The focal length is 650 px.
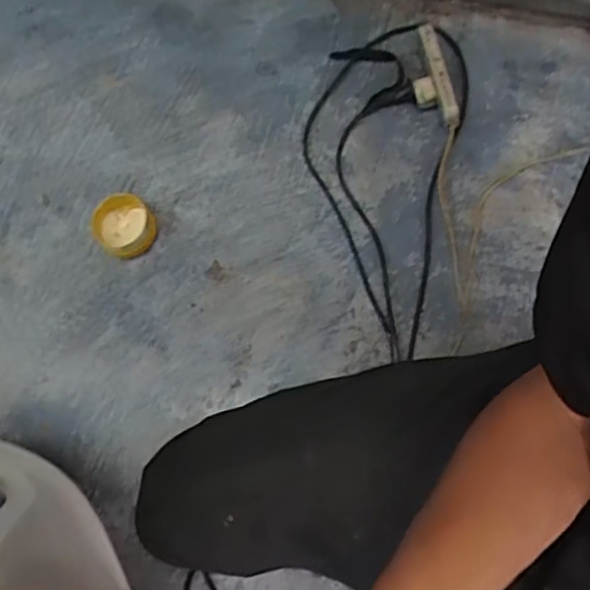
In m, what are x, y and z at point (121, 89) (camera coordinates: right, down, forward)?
(-0.271, -0.321, 1.022)

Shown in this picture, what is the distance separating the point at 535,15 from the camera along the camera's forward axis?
3.170ft

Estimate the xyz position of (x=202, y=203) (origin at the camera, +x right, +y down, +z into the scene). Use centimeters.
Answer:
(-13.8, -13.6, 97.2)

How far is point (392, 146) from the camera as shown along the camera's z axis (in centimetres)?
96.1

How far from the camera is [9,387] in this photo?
920mm

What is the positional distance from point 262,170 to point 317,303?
0.221 m

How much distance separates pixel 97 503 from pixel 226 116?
58.7cm

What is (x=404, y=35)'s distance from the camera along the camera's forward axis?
100.2 cm

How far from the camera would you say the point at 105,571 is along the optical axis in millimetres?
599

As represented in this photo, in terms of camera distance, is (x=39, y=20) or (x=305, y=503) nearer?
(x=305, y=503)

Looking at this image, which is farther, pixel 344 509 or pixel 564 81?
pixel 564 81

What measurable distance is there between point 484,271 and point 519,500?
54.8cm

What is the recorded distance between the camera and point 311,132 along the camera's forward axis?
97.8 cm

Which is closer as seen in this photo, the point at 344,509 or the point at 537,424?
the point at 537,424

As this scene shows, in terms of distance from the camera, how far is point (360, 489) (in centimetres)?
55.4

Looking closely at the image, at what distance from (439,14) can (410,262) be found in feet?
1.247

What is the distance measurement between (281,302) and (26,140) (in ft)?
1.570

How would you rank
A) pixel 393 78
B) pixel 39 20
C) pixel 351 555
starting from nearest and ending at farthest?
1. pixel 351 555
2. pixel 393 78
3. pixel 39 20

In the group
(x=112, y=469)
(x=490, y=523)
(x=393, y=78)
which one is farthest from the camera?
(x=393, y=78)

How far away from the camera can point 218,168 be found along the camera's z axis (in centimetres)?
97.8

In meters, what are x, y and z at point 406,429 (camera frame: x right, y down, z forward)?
(0.098, 0.118, 0.574)

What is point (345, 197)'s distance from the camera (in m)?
0.955

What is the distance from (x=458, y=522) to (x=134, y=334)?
65.0 centimetres
